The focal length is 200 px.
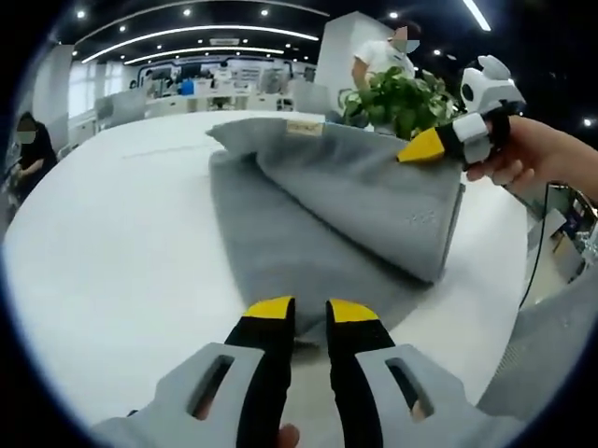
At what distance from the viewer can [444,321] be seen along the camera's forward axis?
12.8 cm

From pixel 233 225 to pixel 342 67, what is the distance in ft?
11.928

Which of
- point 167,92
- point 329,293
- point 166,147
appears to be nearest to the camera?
point 329,293

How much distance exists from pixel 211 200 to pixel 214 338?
164 mm

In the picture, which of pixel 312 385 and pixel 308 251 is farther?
pixel 308 251

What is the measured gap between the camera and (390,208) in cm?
17.4

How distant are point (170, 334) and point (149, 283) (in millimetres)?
49

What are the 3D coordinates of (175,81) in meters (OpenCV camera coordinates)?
(-3.624, -3.700, 3.580)

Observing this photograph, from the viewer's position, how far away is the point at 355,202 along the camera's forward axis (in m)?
0.192

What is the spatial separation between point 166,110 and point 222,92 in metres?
1.069

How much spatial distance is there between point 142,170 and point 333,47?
13.565ft

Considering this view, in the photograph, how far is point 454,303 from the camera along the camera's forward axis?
0.144 metres

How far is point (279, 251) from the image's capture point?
15.8 centimetres

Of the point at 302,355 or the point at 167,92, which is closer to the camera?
the point at 302,355

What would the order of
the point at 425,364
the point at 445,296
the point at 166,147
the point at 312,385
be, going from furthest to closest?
1. the point at 166,147
2. the point at 445,296
3. the point at 312,385
4. the point at 425,364

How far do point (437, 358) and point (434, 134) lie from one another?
0.191m

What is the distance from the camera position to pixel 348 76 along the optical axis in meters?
2.591

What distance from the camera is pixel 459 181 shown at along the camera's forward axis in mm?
146

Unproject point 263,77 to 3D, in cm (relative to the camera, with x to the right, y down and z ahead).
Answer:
(-76.1, -244.5, 283.2)

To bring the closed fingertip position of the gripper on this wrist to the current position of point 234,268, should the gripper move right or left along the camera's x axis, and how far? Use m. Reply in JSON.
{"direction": "left", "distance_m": 0.055}

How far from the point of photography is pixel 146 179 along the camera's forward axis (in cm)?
23.3

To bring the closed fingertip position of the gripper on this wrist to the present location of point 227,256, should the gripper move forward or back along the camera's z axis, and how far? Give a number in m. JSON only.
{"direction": "forward", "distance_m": 0.033}

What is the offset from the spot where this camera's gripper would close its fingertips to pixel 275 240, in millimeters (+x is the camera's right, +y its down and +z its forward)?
(-25, -30, 45)

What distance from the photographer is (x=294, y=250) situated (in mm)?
158

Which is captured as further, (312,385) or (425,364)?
(312,385)

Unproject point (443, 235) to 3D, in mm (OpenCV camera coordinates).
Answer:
(120, 17, 145)

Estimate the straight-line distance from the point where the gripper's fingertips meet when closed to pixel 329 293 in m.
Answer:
0.018
